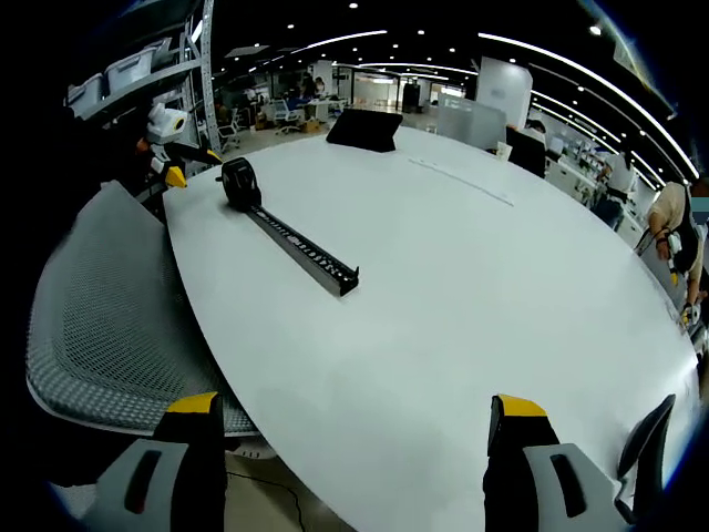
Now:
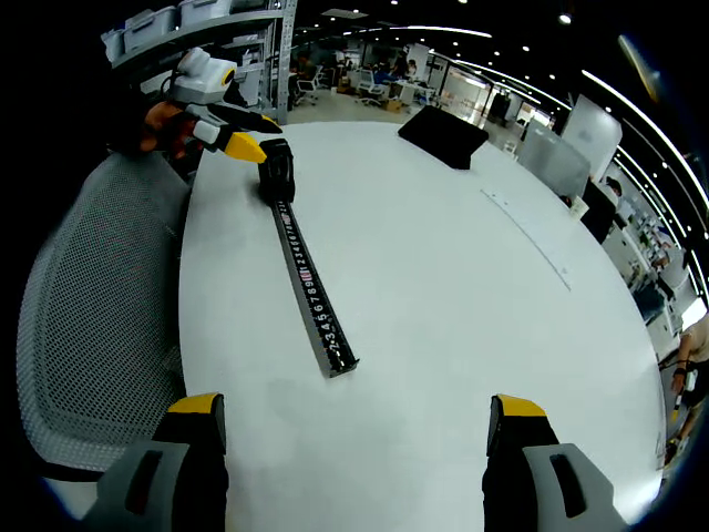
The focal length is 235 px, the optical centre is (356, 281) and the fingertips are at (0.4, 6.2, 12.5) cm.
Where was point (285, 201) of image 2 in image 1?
[255, 205]
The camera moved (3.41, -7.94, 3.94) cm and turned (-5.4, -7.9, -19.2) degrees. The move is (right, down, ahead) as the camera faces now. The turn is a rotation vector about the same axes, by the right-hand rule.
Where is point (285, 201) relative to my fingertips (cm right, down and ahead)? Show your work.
Same point in image 1: (255, 205)
Lens distortion: too large to triangulate
Depth ≈ 29.5 cm
Right of the camera ≈ -9.7 cm
Down from the camera ≈ -10.8 cm
From the fingertips = (right, down, depth) - fingertips = (-9.7, -10.8, 29.5) - (0.4, 6.2, 12.5) = (-10.1, -17.0, 17.0) cm
Between the fingers? no
